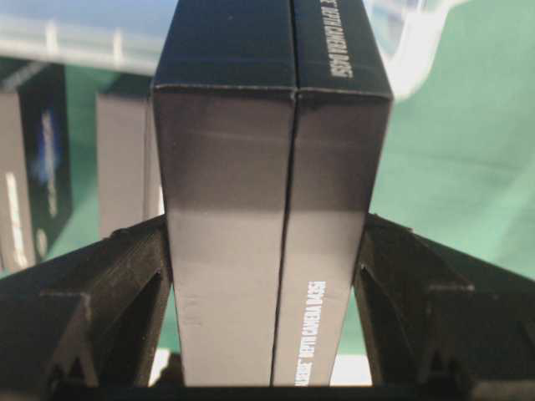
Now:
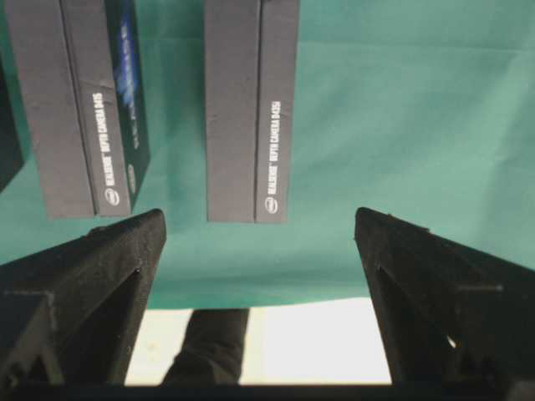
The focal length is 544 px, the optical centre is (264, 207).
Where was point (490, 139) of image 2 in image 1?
[489, 240]
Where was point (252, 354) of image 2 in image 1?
hidden
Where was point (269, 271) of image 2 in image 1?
hidden
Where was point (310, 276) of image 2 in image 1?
hidden
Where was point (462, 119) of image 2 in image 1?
[467, 222]
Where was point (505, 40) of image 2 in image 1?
[513, 163]
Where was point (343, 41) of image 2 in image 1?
hidden
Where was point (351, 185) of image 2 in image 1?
hidden
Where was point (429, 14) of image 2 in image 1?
[450, 135]
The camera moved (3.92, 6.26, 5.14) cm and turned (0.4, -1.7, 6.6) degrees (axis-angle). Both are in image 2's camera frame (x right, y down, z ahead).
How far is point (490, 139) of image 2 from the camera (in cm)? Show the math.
In image 1: (489, 240)
Lens distortion: small
With the camera's turn undone = (489, 240) rotated by (-0.4, 1.7, -6.6) degrees = (511, 217)
Parallax in y = 217 − 139 = 78 px
Pixels from centre = 217 − 207 = 10 px
Depth = (focal length × move down − pixels from centre × move ahead) / parallax = (544 × 6.26 − 10 × 5.14) / 78 = (3405.44 − 51.4) / 78 = 3354.04 / 78 = 43.0 cm
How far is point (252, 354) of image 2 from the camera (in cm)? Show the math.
In image 1: hidden, so can't triangulate
Estimated depth ≈ 157.4 cm
